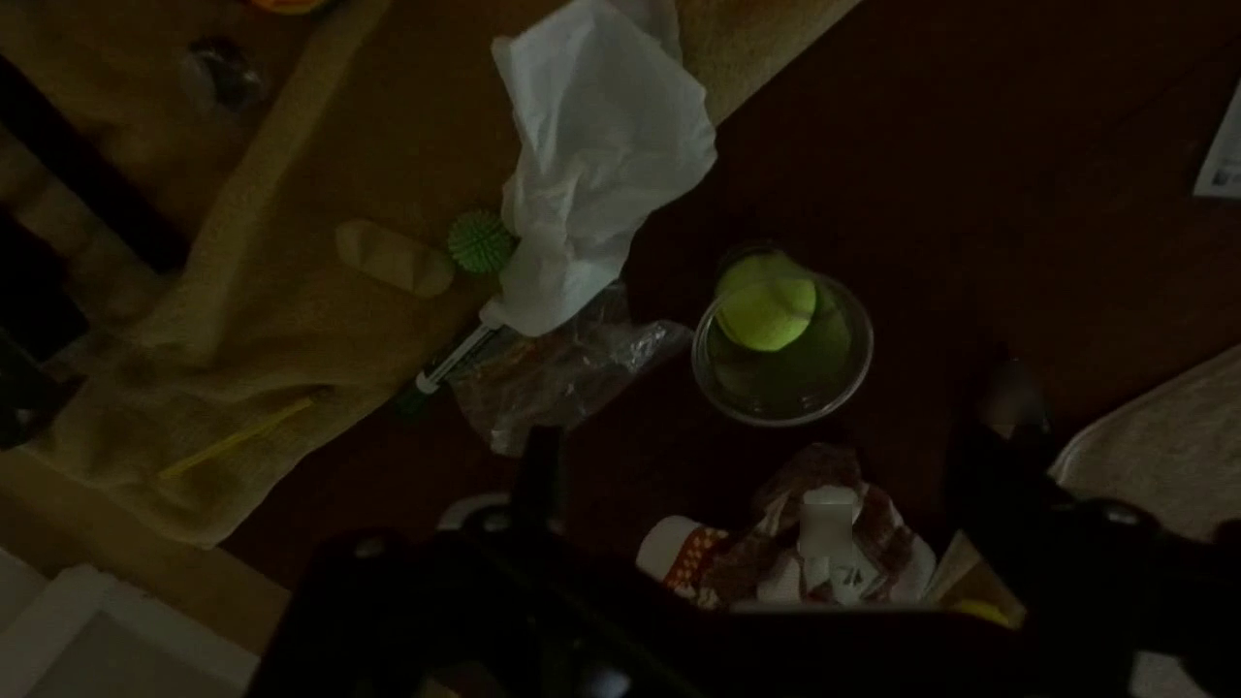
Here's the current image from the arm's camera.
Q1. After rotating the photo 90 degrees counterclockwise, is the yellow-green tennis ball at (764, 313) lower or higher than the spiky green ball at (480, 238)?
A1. Higher.

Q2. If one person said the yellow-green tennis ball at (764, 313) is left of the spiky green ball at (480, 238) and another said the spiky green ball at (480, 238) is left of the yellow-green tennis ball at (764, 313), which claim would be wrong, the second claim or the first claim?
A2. The first claim.

